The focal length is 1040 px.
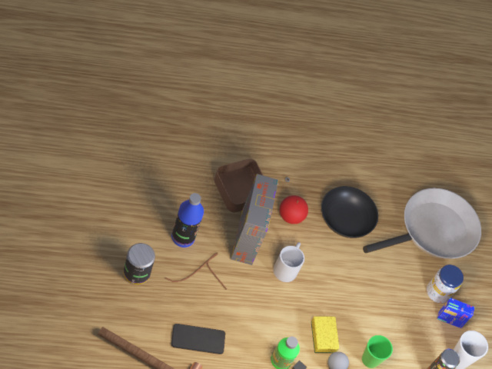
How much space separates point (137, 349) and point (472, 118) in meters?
1.381

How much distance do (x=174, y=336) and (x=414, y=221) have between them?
0.832 metres

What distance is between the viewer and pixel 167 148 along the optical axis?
306.9 cm

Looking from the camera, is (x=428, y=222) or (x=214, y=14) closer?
(x=428, y=222)

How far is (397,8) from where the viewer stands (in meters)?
3.566

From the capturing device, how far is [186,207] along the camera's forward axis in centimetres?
276.8

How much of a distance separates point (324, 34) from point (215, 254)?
934 millimetres

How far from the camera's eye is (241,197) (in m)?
3.026

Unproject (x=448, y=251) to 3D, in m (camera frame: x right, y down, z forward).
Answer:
(0.600, 0.199, 3.073)

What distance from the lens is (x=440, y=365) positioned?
2750 mm

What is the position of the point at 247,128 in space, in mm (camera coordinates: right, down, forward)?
(6, -170, 3167)

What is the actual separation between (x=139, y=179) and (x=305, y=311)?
2.000 feet

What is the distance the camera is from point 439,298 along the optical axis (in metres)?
2.950

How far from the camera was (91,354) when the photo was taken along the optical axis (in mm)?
2685

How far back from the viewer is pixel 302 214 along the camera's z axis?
2.966 metres

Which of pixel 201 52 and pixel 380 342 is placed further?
pixel 201 52

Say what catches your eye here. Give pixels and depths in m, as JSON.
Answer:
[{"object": "jar", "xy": [445, 284], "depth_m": 2.890}, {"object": "bottle", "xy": [187, 221], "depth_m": 2.785}]
